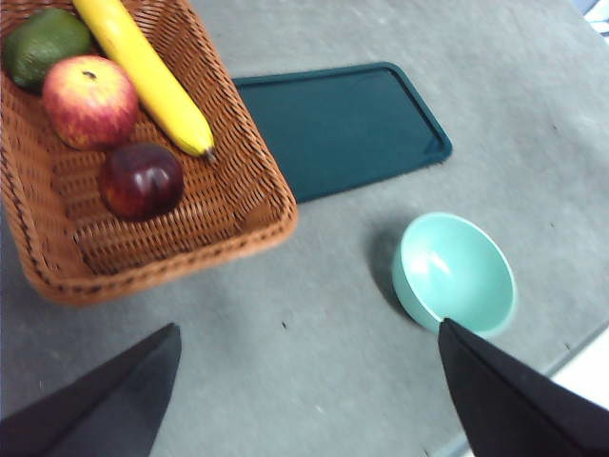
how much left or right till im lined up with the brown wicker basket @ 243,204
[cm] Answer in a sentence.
For the fingers to line up with the brown wicker basket @ 243,204, the hand should shift 6 cm to the left.

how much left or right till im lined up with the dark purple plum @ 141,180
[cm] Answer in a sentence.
For the fingers to line up with the dark purple plum @ 141,180, the hand should shift 13 cm to the left.

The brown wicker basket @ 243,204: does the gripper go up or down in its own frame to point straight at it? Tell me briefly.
It's down in the gripper's frame.

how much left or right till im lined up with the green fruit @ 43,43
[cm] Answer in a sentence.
For the fingers to line up with the green fruit @ 43,43, the hand should shift 22 cm to the left.

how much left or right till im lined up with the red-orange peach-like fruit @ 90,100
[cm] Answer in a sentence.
For the fingers to line up with the red-orange peach-like fruit @ 90,100, the hand should shift 17 cm to the left.

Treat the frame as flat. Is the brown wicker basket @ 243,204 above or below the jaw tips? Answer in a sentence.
The brown wicker basket @ 243,204 appears above the jaw tips in the frame.

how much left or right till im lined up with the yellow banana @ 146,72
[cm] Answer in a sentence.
For the fingers to line up with the yellow banana @ 146,72, the hand should shift 15 cm to the left.

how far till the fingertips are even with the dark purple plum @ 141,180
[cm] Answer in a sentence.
Moving straight along its axis, the tool tip reaches the level of the dark purple plum @ 141,180 after 21 cm.

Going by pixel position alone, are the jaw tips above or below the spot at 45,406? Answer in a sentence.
The jaw tips appear above the spot at 45,406 in the shot.

